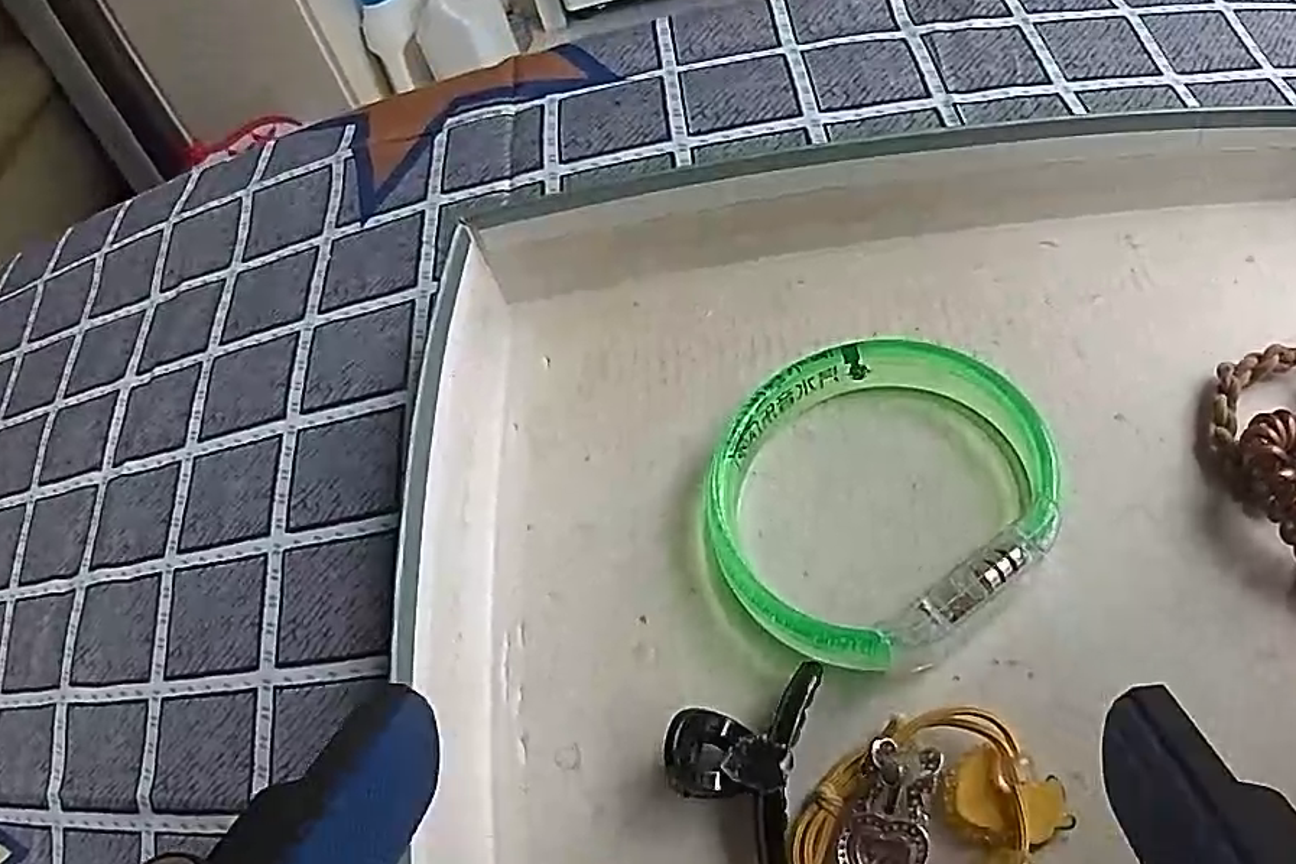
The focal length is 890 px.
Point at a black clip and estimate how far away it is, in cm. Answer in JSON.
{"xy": [714, 759], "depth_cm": 15.8}
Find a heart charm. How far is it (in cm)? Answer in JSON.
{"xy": [883, 850], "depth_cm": 15.8}
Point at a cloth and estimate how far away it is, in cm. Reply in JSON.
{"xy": [152, 530], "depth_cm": 22.8}
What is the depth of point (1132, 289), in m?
0.222
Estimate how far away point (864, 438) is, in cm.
20.9
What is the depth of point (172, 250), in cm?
29.2
